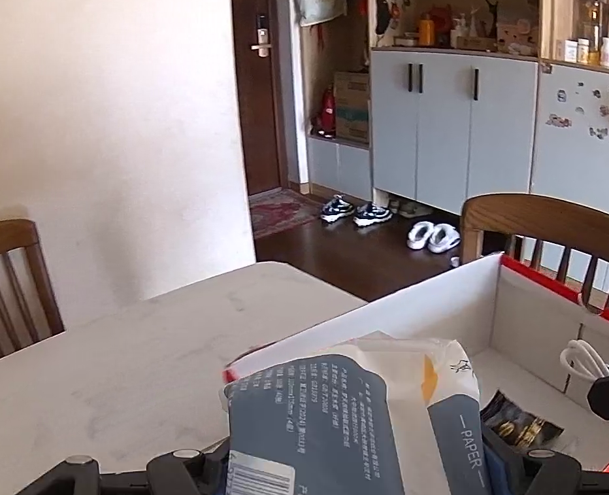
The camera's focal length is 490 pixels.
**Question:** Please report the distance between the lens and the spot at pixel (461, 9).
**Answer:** Roughly 228.8 centimetres.

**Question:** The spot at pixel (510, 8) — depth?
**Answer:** Approximately 203.7 centimetres.

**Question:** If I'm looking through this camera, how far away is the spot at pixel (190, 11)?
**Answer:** Somewhere near 114.9 centimetres.

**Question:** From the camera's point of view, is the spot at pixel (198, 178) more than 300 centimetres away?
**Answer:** no

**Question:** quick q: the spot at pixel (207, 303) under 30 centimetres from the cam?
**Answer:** no

